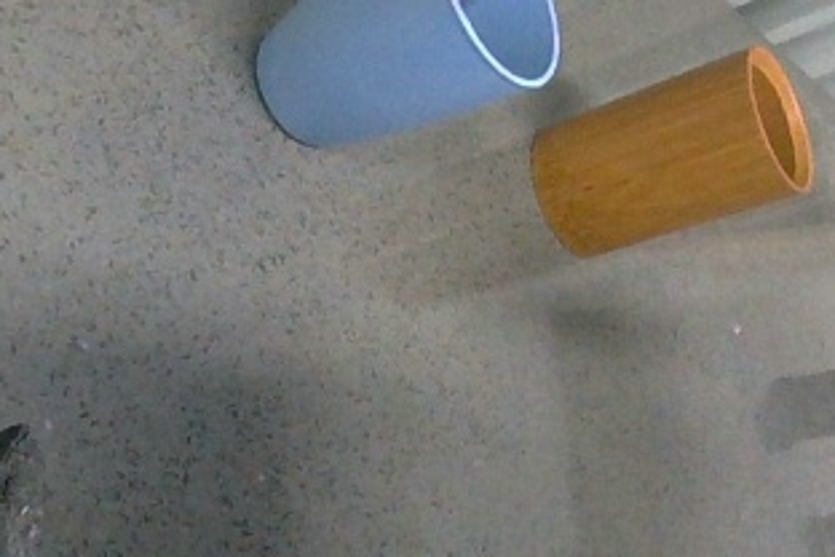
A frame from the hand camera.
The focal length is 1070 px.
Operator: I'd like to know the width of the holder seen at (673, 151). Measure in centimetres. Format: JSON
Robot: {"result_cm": 8}
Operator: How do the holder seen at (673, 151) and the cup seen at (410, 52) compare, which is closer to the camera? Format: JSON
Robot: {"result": "cup"}
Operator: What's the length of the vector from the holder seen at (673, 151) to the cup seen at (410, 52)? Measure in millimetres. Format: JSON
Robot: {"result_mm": 221}
